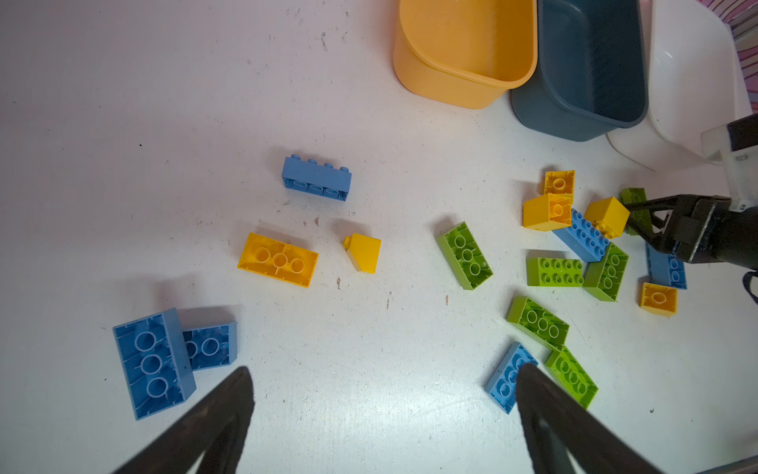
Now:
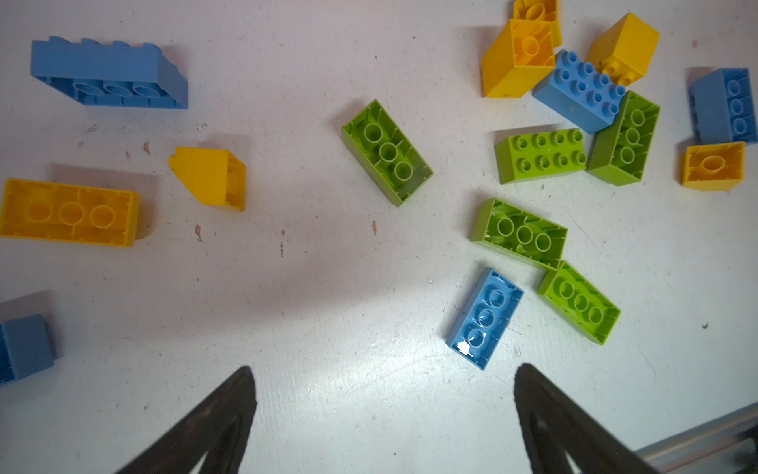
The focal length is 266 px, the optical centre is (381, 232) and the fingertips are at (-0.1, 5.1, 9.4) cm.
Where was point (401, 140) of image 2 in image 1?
[475, 248]
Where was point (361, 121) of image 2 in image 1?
[454, 233]
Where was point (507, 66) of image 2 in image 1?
[544, 218]
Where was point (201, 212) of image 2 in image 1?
[342, 269]
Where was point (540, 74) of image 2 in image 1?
[561, 226]
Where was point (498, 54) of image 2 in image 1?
[537, 207]
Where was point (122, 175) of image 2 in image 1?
[299, 236]
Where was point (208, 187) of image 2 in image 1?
[367, 260]
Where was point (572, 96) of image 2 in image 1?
[577, 239]
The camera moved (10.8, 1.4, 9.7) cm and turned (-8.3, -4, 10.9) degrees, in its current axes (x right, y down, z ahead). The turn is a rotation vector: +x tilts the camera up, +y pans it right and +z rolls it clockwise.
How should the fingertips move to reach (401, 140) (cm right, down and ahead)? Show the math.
In image 1: (475, 248)
Lens distortion: small
Without the rotation = (475, 248) rotated by (8.3, 4, -10.9) degrees = (495, 189)
Disparity in x = 495 − 401 = 94 px
Pixels from centre = 495 − 381 = 114 px
Depth = (focal length × move right − pixels from centre × move ahead) ÷ disparity = (266 × 10.8 − 114 × 9.7) ÷ 94 = (2872.8 − 1105.8) ÷ 94 = 1767 ÷ 94 = 18.8 cm
Right of the camera ≈ 1.4 cm
Down from the camera ≈ -6.1 cm
From the fingertips = (right, down, depth) − fingertips = (1.4, -6.1, 18.8) − (-0.1, 5.1, 9.4) = (1.5, -11.2, 9.4) cm
Between the fingers? no
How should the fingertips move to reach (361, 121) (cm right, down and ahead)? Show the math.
In image 1: (454, 233)
Lens distortion: small
Without the rotation = (454, 233) rotated by (8.3, 4, -10.9) degrees = (471, 178)
Disparity in x = 471 − 361 = 110 px
Pixels from centre = 471 − 381 = 90 px
Depth = (focal length × move right − pixels from centre × move ahead) ÷ disparity = (266 × 10.8 − 90 × 9.7) ÷ 110 = (2872.8 − 873) ÷ 110 = 1999.8 ÷ 110 = 18.2 cm
Right of the camera ≈ -1.3 cm
Down from the camera ≈ -7.1 cm
From the fingertips = (right, down, depth) − fingertips = (-1.3, -7.1, 18.2) − (-0.1, 5.1, 9.4) = (-1.2, -12.2, 8.8) cm
Between the fingers? no
